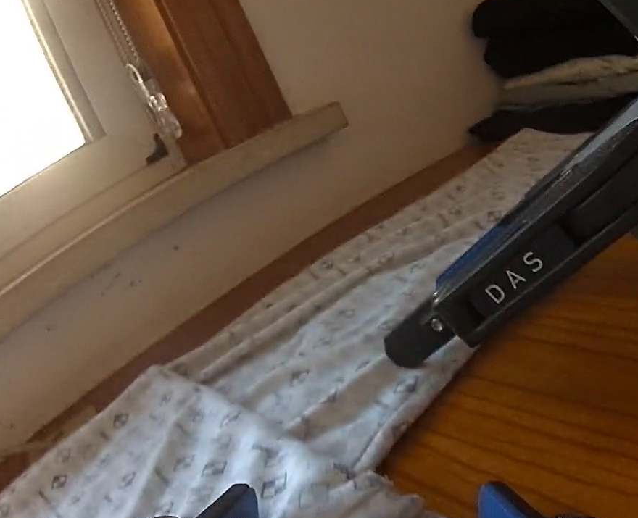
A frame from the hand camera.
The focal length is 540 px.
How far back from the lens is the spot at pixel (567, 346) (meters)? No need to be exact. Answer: 0.20 m
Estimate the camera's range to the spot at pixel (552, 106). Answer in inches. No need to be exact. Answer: 23 in
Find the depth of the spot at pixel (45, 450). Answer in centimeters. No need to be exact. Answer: 35 cm
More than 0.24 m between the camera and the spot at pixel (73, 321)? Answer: yes
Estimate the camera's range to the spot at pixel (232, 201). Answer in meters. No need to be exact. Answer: 0.49 m
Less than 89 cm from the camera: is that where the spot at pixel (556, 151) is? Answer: yes
